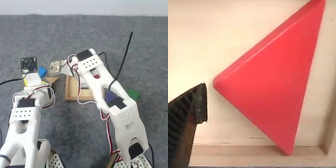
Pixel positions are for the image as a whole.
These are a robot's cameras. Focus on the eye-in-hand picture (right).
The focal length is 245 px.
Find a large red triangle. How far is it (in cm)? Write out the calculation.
Location: (277, 81)
Endpoints: (236, 60), (308, 76)
Size in the image = √((308 − 236)² + (76 − 60)²) = 74 px
Actual size ≈ 4.0 cm
Distance from the camera = focal length × actual size / size in the image = 245 × 4.0 / 74 = 13.2 cm
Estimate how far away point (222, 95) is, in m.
0.14
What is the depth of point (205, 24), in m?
0.12
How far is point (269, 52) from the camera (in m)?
0.13
